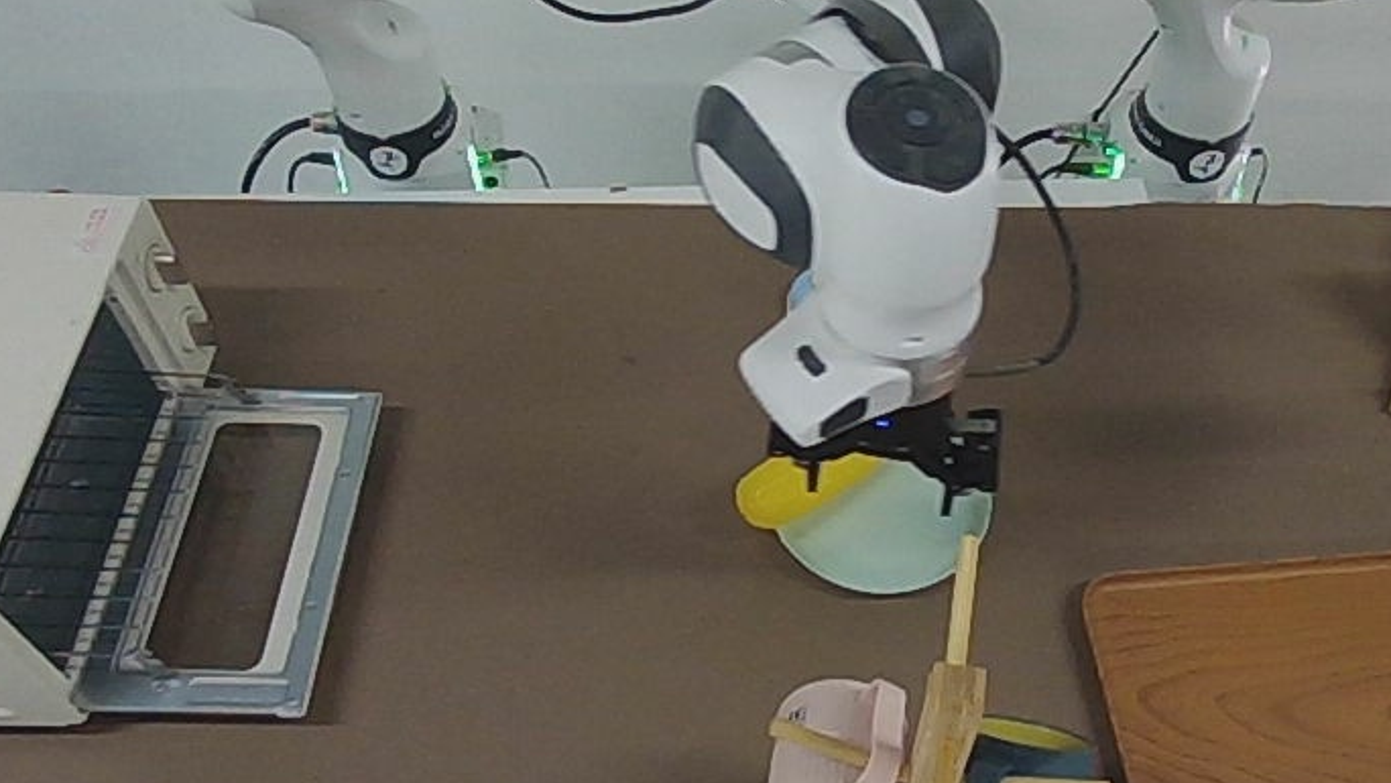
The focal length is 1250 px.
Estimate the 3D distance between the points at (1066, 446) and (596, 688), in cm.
44.7
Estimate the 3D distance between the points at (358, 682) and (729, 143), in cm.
55.3
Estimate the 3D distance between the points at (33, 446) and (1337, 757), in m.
0.925
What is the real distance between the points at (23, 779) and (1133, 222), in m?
1.059
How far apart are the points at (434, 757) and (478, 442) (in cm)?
28.4
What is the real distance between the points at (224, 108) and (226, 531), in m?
1.097
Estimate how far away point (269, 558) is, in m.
0.993
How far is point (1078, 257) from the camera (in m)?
1.214
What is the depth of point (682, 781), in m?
0.901
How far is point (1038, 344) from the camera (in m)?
1.159
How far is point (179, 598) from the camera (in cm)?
97.0
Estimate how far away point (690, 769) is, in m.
0.906
